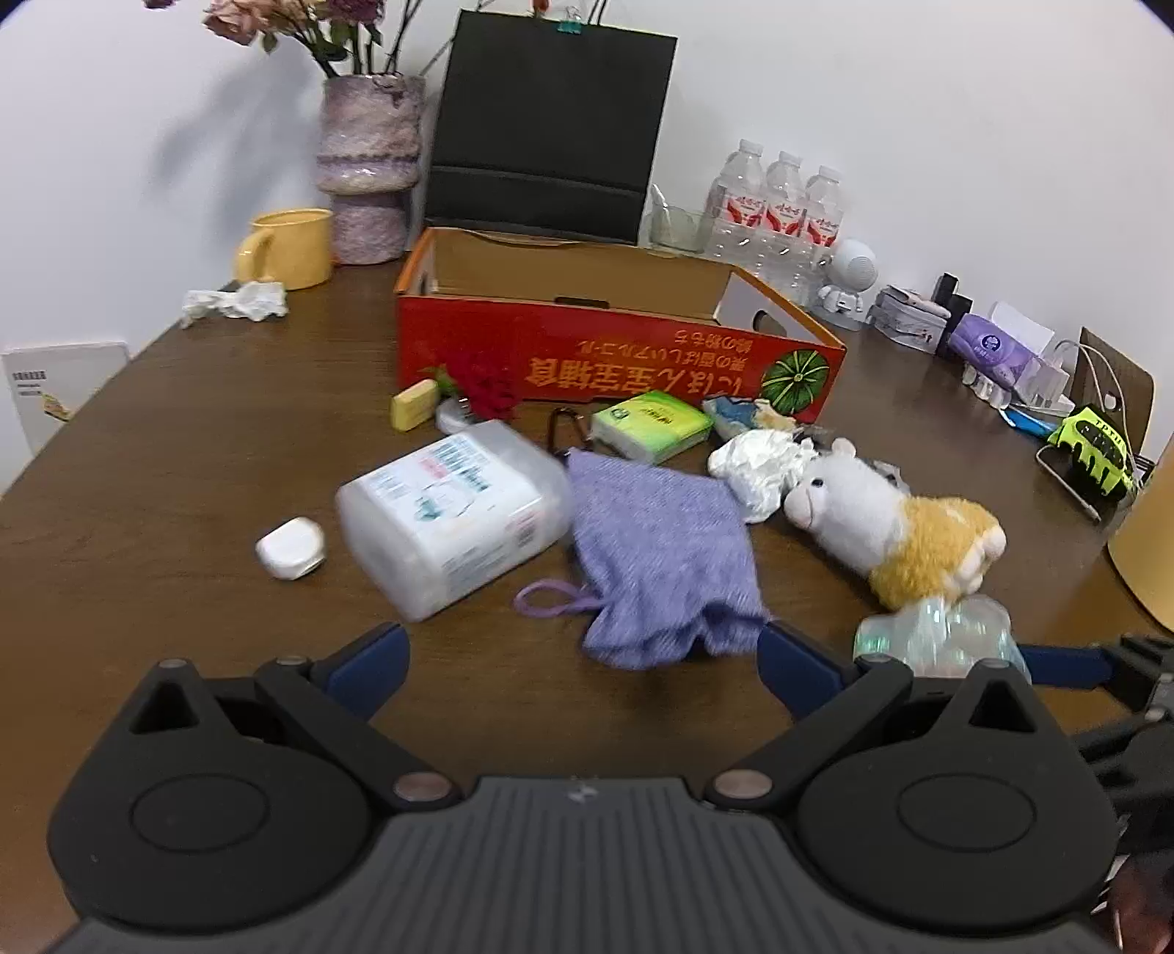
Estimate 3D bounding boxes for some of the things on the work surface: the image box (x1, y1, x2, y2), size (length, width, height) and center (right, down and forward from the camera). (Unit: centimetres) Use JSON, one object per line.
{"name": "white bottle cap", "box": [255, 517, 325, 580], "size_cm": [2.9, 2.6, 1.5], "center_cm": [-13.0, 3.5, 21.8]}

